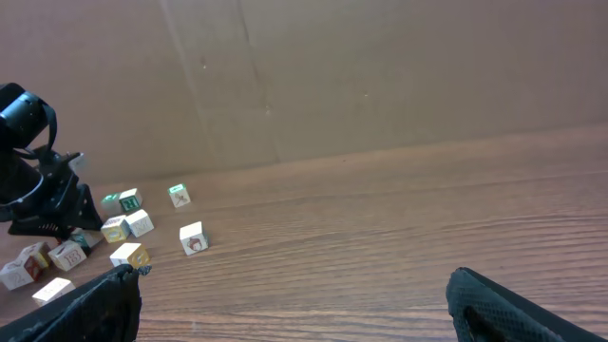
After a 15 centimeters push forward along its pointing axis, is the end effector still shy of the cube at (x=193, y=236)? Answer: Yes
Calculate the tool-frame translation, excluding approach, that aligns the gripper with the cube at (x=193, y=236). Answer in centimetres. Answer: Go 14.8 centimeters to the left and 18.3 centimeters down.
